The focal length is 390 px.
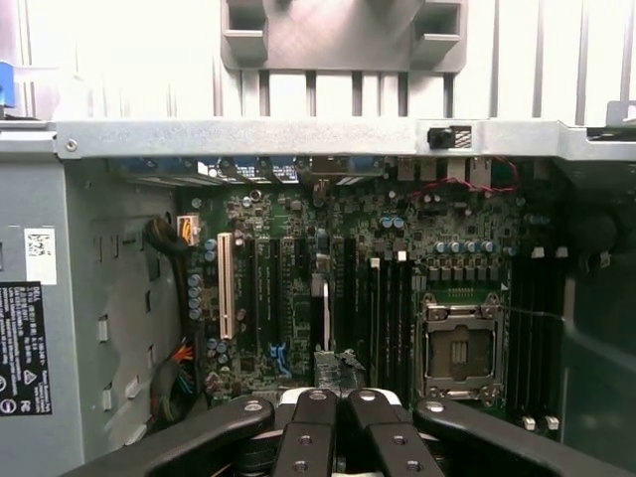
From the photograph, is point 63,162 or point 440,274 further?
point 440,274

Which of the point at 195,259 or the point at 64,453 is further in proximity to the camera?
the point at 195,259

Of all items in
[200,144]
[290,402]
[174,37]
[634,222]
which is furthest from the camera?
[174,37]

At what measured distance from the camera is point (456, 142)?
0.575 ft

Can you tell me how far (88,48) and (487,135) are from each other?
329 mm

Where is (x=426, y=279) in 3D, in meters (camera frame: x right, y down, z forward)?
(0.093, 0.031, 0.331)

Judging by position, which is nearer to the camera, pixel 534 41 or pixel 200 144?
pixel 200 144

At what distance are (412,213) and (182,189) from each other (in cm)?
19.1

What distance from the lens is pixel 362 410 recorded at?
101 mm

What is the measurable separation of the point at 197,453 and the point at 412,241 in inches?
10.65

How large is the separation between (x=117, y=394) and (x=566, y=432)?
14.16 inches

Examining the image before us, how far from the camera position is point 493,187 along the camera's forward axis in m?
0.324

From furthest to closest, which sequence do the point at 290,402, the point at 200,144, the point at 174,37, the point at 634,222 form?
the point at 174,37 → the point at 634,222 → the point at 200,144 → the point at 290,402

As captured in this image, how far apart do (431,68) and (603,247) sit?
19.8cm

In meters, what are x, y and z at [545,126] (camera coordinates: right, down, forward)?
(0.103, -0.053, 0.175)

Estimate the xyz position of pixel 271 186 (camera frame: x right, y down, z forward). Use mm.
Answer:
(-37, -47, 322)

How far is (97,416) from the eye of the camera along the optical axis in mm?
201

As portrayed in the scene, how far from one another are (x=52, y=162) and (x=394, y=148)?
0.502ft

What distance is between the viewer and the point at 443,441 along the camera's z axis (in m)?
0.094

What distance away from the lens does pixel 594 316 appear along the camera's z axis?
1.000 feet

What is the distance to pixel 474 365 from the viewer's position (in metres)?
0.337

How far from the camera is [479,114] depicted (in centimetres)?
34.1

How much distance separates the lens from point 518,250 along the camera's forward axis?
330mm
